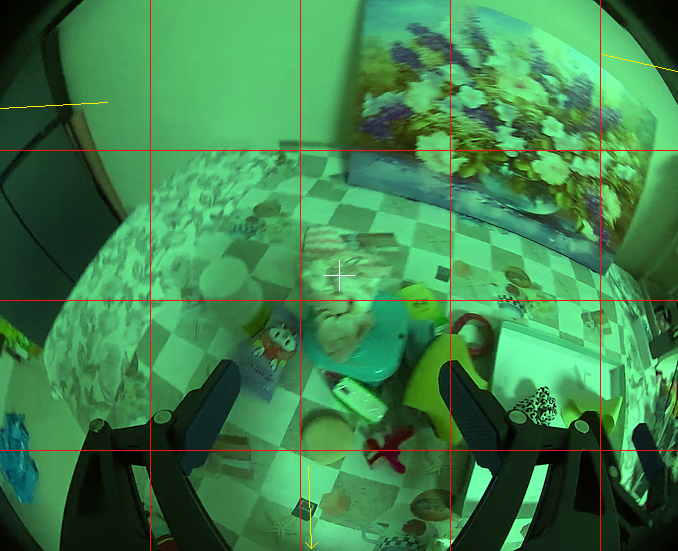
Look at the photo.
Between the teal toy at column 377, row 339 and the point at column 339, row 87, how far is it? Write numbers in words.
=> forty-seven centimetres
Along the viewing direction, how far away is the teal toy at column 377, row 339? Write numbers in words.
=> twenty-one centimetres
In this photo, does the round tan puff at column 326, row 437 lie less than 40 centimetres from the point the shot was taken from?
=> yes
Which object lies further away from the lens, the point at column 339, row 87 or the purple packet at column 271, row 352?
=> the point at column 339, row 87
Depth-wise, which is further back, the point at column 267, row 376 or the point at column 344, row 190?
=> the point at column 344, row 190
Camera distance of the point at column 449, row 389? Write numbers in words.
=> ten centimetres
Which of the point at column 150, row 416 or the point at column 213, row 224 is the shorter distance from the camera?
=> the point at column 150, row 416
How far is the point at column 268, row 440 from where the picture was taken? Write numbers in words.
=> twenty-four centimetres
